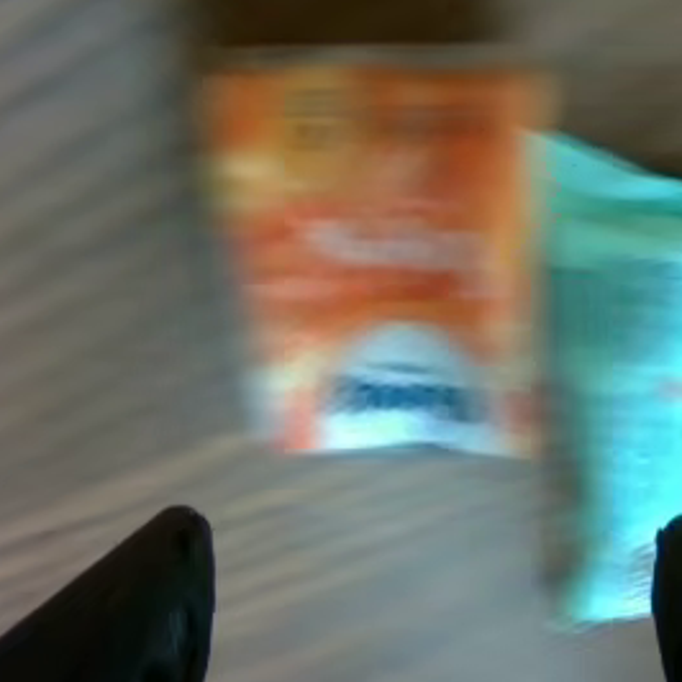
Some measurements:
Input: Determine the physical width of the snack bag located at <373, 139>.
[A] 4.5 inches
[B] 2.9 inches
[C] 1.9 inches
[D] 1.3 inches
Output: C
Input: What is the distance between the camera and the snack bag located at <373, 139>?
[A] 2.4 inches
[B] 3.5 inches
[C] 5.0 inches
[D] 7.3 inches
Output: C
